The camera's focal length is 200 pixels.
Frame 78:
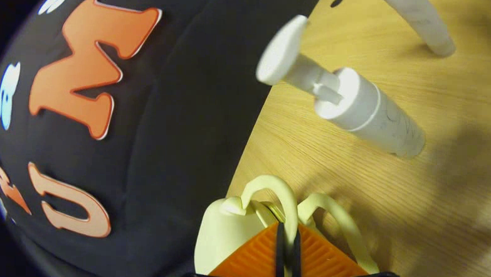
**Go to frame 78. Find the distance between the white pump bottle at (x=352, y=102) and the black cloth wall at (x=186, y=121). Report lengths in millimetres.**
479 mm

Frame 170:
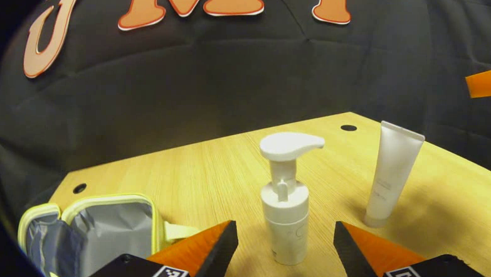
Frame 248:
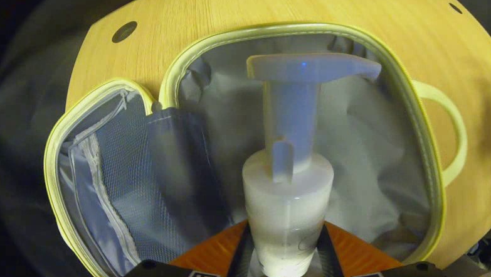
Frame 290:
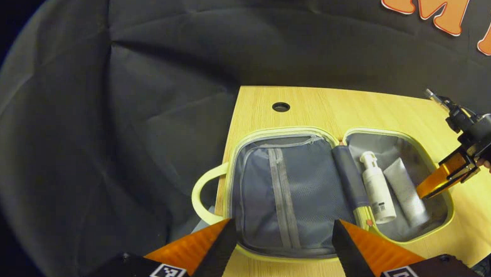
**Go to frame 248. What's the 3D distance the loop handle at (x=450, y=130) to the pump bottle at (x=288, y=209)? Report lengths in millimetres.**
284 mm

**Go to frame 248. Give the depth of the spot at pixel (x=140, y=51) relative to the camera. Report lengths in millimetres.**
256 mm

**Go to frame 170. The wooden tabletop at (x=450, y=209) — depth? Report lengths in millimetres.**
183 mm

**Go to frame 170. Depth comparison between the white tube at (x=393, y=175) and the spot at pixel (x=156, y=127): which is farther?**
The spot at pixel (x=156, y=127)

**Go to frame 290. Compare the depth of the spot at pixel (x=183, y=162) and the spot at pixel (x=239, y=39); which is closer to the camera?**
The spot at pixel (x=239, y=39)

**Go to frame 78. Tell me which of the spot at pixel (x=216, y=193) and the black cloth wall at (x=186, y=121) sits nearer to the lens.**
The black cloth wall at (x=186, y=121)

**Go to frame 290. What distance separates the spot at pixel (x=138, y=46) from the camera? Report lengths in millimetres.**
533 mm

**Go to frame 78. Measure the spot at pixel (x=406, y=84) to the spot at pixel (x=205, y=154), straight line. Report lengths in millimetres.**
522 mm

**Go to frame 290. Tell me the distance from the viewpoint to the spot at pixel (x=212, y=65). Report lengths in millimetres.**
616 mm

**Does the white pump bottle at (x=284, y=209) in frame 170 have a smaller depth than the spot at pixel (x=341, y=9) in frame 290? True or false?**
True

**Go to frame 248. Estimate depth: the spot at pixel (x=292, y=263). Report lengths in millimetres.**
109 mm

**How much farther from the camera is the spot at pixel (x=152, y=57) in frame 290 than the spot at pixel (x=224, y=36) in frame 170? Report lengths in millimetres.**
110 mm

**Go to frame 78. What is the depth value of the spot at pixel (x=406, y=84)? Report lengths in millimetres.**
184 mm

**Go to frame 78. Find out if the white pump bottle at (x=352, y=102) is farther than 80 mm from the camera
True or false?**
True

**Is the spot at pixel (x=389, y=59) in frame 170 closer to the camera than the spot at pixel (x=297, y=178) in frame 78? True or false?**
False

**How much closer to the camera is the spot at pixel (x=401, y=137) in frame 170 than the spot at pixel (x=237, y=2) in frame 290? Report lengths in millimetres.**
262 mm

